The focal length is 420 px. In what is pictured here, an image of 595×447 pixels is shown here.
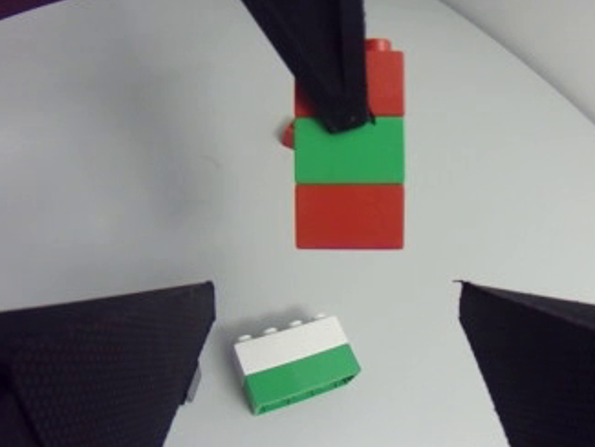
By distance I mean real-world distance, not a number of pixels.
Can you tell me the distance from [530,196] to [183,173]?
0.339 m

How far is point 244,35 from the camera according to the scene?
46.6cm

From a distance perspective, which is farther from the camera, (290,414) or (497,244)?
(497,244)

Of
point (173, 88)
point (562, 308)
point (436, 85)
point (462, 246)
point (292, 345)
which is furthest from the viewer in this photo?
point (436, 85)

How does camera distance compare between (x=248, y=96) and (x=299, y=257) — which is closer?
(x=299, y=257)

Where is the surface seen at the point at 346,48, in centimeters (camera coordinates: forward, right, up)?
(10.1, 1.2, 4.5)

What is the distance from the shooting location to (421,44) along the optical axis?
0.540m

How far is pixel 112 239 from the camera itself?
0.925 ft

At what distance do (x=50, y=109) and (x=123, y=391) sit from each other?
371 millimetres

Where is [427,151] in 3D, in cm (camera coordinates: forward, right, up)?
(39.8, 12.9, 7.2)

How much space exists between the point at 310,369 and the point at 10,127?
0.342m

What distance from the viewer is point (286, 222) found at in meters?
0.318

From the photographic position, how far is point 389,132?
11.3cm

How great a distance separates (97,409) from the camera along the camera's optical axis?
6.3cm

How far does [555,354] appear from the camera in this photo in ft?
0.202

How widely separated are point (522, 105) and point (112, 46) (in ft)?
1.752

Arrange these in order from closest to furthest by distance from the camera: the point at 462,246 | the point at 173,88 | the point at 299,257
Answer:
the point at 299,257
the point at 462,246
the point at 173,88

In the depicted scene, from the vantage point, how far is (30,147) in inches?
12.32

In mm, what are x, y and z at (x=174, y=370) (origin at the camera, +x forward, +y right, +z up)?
(94, -30, -36)

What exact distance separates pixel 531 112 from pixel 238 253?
1.461 ft

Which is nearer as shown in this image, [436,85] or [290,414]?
[290,414]

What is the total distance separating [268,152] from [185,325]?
10.68 inches

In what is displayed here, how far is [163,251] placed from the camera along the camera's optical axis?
285 millimetres
